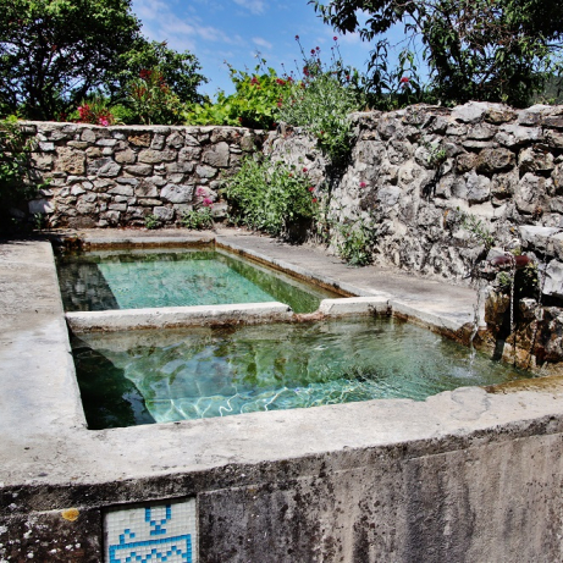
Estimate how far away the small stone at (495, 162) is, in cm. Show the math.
Endpoints: (475, 161), (515, 159)
Physical size: about 29.8 cm
Size in pixels = sqrt((515 - 475)^2 + (161 - 159)^2) = 40 px
Focal length: about 590 px
Depth = focal length * physical size / size in pixels = 590 * 29.8 / 40 = 439.6 cm
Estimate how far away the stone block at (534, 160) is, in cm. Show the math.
Endpoints: (517, 160), (554, 160)
Physical size: about 25.1 cm
Size in pixels = 554 - 517 = 37 px
Depth = focal length * physical size / size in pixels = 590 * 25.1 / 37 = 400.2 cm
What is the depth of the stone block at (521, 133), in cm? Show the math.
Endpoints: (494, 137), (542, 131)
Physical size: about 34.5 cm
Size in pixels = sqrt((542 - 494)^2 + (137 - 131)^2) = 48 px
Depth = focal length * physical size / size in pixels = 590 * 34.5 / 48 = 424.1 cm
